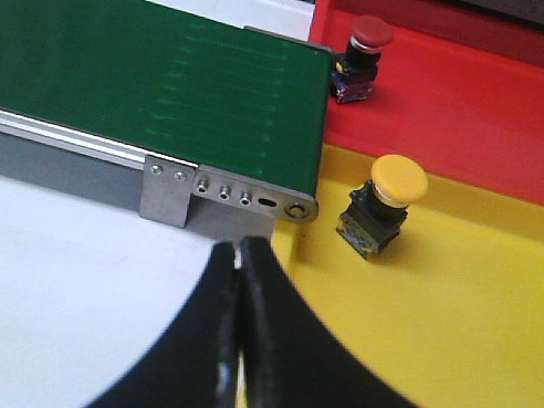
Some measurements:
1. Should the camera pan left to bring the yellow button at <399, 179> to the centre of the shot?
No.
2. Imagine arms parked at each side of the frame. Which arm, right or left, would need to stretch more to reach the yellow button at <399, 179>?
Left.
3. After a horizontal flip (left swapped with right), which half of the image would the red button at <372, 31> be in, right or left?
Left.
